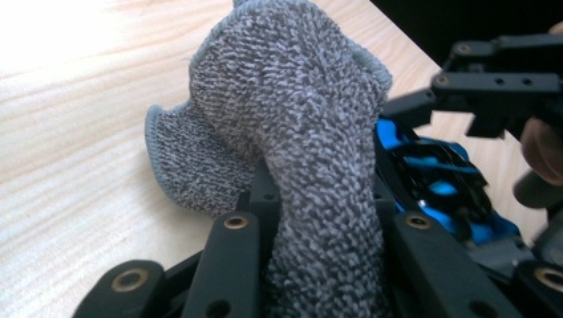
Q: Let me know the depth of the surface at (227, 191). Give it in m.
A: 0.116 m
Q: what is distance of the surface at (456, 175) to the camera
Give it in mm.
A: 127 mm
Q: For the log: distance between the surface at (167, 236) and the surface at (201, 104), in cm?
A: 7.9 cm
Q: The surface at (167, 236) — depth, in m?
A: 0.144 m
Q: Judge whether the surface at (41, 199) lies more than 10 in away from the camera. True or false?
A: false
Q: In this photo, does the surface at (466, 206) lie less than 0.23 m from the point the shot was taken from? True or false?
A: true
